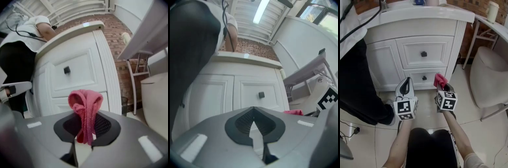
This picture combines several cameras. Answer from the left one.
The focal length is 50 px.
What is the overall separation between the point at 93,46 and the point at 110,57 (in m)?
0.092

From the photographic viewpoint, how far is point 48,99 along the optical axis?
26.4 centimetres

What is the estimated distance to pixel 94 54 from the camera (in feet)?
0.618

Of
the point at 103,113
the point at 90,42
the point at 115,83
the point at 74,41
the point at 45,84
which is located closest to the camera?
the point at 103,113

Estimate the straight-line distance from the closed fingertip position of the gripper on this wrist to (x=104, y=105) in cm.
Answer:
10.7

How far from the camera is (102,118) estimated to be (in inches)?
2.60

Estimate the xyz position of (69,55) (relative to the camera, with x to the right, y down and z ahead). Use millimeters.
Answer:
(-75, -144, 224)

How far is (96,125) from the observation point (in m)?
0.079

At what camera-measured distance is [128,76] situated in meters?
0.539

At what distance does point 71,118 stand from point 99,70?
0.580 ft

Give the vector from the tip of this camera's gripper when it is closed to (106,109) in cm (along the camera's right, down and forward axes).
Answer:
(8.6, 5.1, 6.5)

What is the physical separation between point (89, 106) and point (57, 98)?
8.43 inches

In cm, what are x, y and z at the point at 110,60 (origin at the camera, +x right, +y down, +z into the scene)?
(10.2, -9.4, 17.0)

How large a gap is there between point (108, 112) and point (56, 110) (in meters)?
0.276

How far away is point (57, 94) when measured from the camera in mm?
239

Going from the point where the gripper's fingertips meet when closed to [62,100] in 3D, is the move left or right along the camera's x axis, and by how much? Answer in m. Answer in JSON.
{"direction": "left", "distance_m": 0.106}

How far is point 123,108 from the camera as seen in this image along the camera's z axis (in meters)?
0.412

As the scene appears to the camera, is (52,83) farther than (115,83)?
Yes

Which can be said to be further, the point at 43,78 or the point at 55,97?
the point at 43,78

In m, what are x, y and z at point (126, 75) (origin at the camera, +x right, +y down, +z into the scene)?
(0.597, -0.124, 0.546)

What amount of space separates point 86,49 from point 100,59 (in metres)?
0.082

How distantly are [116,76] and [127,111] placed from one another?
0.765 m

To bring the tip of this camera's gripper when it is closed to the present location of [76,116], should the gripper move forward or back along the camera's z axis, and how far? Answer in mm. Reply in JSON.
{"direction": "back", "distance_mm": 32}

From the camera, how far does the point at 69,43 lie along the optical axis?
0.752 feet

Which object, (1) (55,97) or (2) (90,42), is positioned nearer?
(2) (90,42)

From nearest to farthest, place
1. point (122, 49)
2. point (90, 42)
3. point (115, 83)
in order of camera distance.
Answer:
point (115, 83) → point (90, 42) → point (122, 49)

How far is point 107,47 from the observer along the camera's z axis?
17.2 cm
